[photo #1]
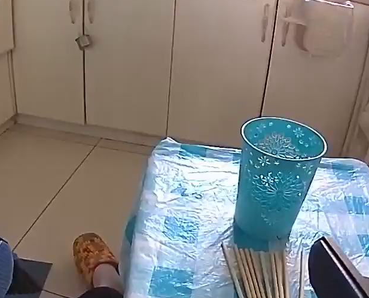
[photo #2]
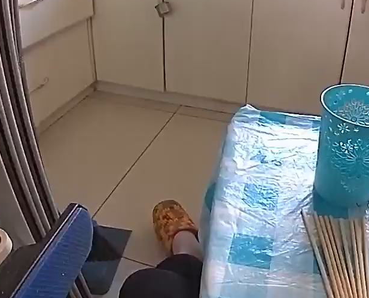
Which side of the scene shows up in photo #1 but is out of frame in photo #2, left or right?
right
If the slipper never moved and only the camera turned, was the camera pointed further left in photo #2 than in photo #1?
yes
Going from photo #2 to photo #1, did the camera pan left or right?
right
